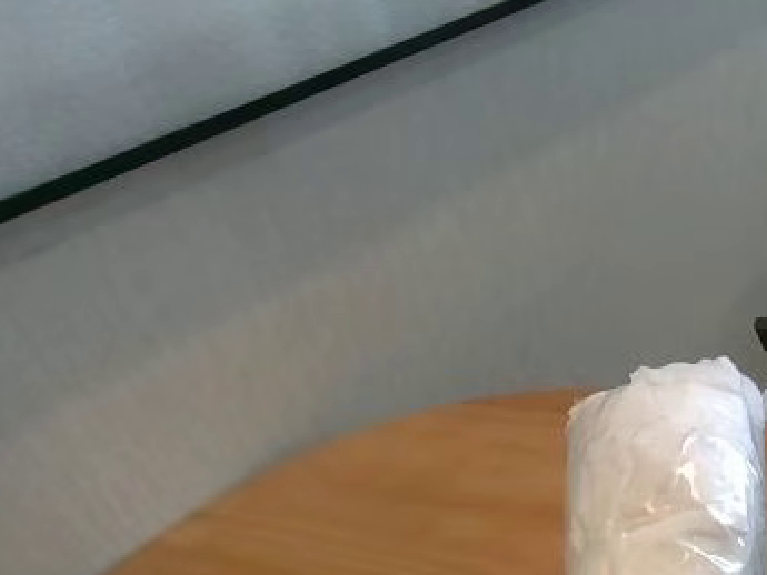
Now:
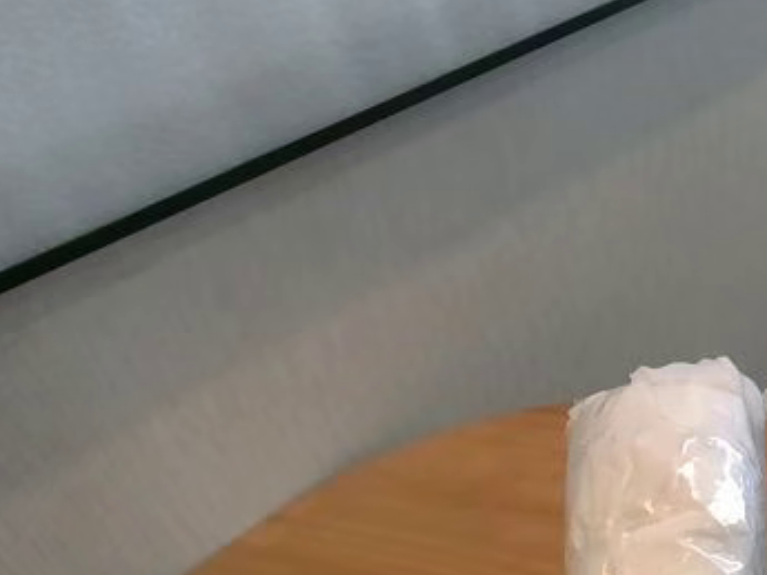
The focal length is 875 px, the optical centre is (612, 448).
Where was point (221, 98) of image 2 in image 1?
[135, 66]
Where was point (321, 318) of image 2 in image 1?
[247, 304]
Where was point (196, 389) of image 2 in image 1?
[110, 378]
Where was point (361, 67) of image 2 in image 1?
[289, 39]
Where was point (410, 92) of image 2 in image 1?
[342, 67]
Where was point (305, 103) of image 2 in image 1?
[228, 75]
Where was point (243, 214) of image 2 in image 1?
[161, 191]
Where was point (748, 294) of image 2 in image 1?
[692, 287]
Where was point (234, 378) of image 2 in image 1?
[152, 366]
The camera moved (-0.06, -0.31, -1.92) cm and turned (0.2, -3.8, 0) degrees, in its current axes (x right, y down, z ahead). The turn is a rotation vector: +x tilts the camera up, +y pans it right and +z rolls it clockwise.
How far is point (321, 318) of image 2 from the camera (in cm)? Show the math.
Match in image 1: (247, 304)
Lens distortion: small
Without the rotation = (247, 304) rotated by (-0.2, 3.8, 0) degrees = (314, 311)
Disparity in x = 314 - 321 = -7 px, too small to triangulate
Depth by eye: about 68.0 cm
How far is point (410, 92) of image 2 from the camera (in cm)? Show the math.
Match in image 1: (342, 67)
Lens distortion: small
Without the rotation = (342, 67) rotated by (-0.2, 3.8, 0) degrees = (405, 77)
Disparity in y = 77 - 92 = -15 px
Pixels from centre = 77 - 448 = -371 px
Depth = (focal length * move down - pixels from centre * move ahead) / disparity = (875 * (-0.31) - (-371) * (-1.92)) / (-15) = (-271.25 - 712.32) / (-15) = -983.57 / (-15) = 65.6 cm
